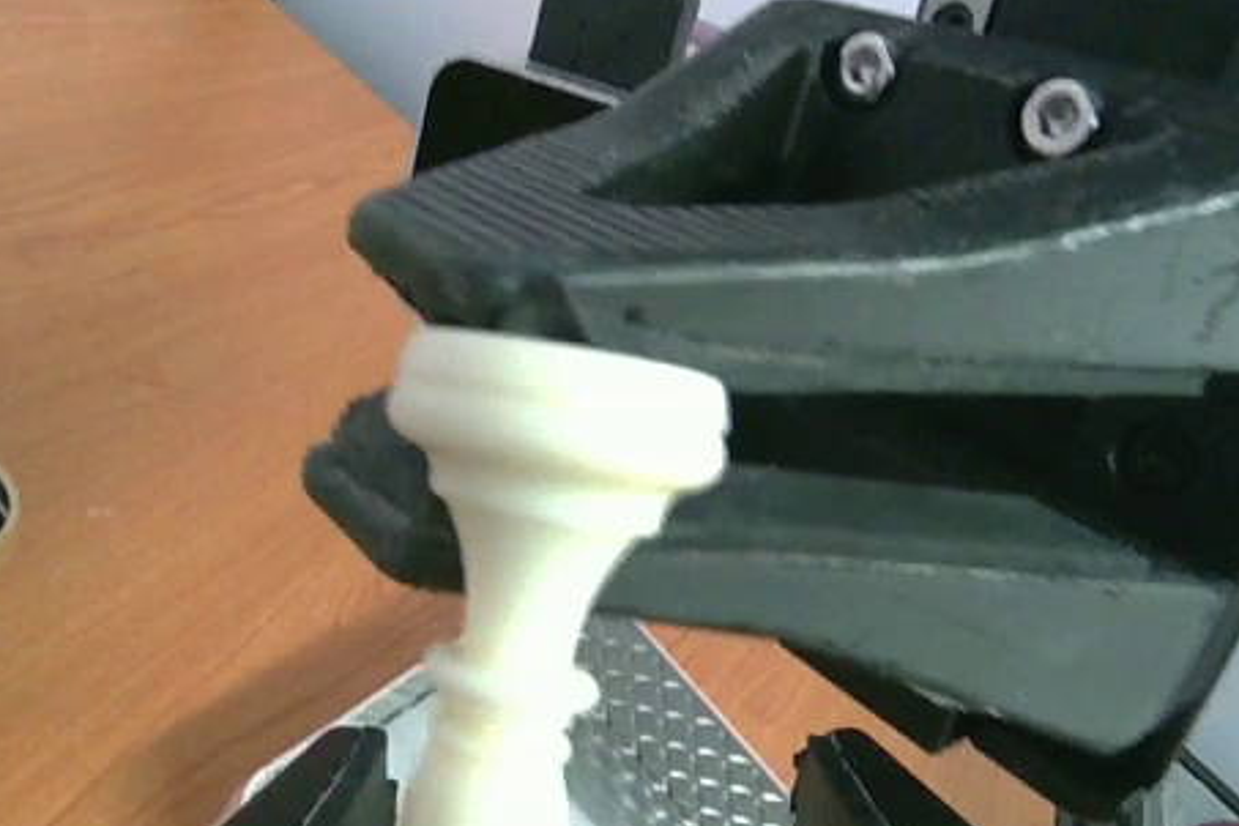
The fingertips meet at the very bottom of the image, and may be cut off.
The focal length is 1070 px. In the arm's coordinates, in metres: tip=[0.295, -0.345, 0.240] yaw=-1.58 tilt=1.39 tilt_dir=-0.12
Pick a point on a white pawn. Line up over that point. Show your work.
White pawn: pixel (564, 447)
Where the gripper would land: (597, 802)
Error right in the image ≈ -0.027 m
Error up in the image ≈ -0.010 m, ignoring height (the point only appears above the landing spot because of the viewpoint)
Image right, in the arm's axes = (cos(yaw), sin(yaw)) = (cos(-1.58), sin(-1.58)) = (-0.009, -1.000)
Image up, in the arm's axes = (-sin(yaw), cos(yaw)) = (1.000, -0.009)
Move = error right × image right + error up × image up = -0.027 × (-0.009, -1.000) + (-0.010) × (1.000, -0.009) = (-0.010, 0.027) m
New position = tip + move = (0.295, -0.345) + (-0.010, 0.027) = (0.285, -0.318) m
Distance to move = √((-0.010)² + 0.027²) = 0.029 m
Already lined up (within 0.02 m)? 0.029 ≥ 0.02, so no
